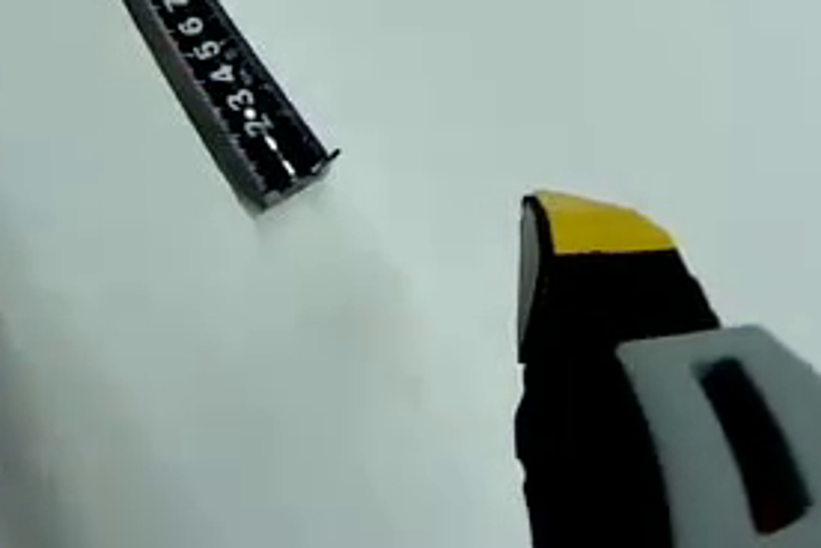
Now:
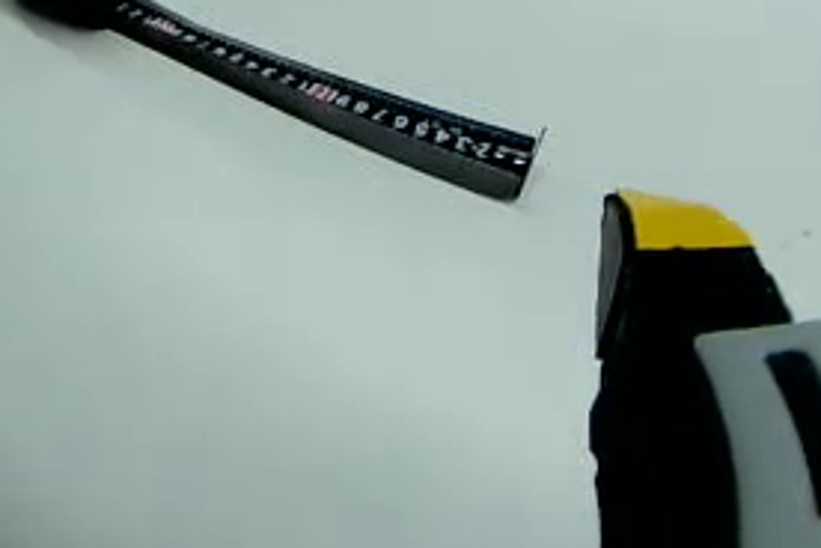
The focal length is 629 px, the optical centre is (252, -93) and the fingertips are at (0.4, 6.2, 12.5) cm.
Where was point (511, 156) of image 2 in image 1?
[284, 156]
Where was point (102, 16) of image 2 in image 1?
out of view
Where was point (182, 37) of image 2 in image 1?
out of view
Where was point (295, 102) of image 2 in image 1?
out of view
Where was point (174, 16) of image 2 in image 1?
out of view
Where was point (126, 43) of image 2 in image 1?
out of view
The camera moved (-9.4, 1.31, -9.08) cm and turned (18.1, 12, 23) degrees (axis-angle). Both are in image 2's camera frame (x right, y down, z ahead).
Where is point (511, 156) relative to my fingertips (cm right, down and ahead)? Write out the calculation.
Same point in image 1: (284, 156)
Lens distortion: too large to triangulate
Depth ≈ 23.3 cm
Right of the camera ≈ 10.9 cm
Down from the camera ≈ 10.4 cm
From the fingertips = (right, down, depth) - fingertips = (10.9, 10.4, 23.3) - (0.4, 6.2, 12.5) = (10.5, 4.2, 10.8) cm
If I closed now, would that point be between the fingertips? no
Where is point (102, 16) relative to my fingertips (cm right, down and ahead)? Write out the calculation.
Same point in image 1: out of view, so can't triangulate
Depth ≈ 34.4 cm
Right of the camera ≈ -8.4 cm
Down from the camera ≈ 6.1 cm
From the fingertips = (right, down, depth) - fingertips = (-8.4, 6.1, 34.4) - (0.4, 6.2, 12.5) = (-8.8, -0.1, 21.9) cm
If I closed now, would that point be between the fingertips? no
